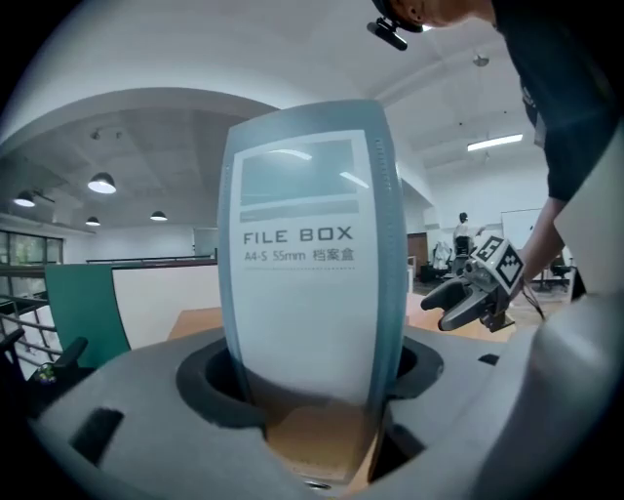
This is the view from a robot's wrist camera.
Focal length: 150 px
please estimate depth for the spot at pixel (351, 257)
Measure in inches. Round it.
2 in.
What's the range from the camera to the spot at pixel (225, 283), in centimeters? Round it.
7 cm.
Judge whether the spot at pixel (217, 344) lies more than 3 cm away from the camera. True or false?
True.
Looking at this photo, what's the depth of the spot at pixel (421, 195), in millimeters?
2740 mm.
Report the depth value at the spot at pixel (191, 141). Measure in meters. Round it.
2.26 m.
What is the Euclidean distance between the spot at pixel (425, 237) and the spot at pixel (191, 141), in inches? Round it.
258 in.
